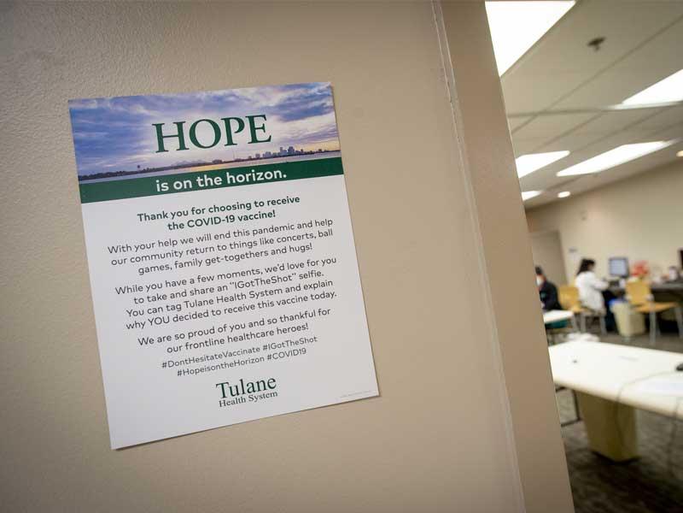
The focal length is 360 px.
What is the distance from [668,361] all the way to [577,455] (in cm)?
113

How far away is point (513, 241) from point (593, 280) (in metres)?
7.16

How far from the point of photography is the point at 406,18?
104cm

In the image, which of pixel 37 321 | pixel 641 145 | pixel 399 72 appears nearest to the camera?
pixel 37 321

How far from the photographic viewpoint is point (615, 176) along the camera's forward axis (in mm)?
7609

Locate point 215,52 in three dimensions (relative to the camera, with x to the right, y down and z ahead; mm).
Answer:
(-330, -534, 957)

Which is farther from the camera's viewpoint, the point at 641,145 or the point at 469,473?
the point at 641,145

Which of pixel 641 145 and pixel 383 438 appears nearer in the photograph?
pixel 383 438

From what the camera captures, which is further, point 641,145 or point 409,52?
point 641,145

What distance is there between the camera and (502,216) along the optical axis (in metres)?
0.99

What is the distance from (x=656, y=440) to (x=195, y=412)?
145 inches

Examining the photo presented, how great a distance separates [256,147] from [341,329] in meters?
0.52

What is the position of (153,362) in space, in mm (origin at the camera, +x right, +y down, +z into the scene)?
(-452, 253, 876)

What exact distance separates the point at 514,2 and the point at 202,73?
175 cm

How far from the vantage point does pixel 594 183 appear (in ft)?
26.1

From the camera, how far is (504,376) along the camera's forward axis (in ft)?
3.16

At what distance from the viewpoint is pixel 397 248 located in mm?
986

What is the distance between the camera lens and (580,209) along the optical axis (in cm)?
924

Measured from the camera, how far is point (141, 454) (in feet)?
2.82

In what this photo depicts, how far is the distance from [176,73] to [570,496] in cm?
151

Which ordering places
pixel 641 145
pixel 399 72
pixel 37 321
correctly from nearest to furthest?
1. pixel 37 321
2. pixel 399 72
3. pixel 641 145

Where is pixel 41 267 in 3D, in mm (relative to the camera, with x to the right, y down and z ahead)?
(-708, 25, 861)

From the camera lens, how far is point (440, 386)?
974 mm
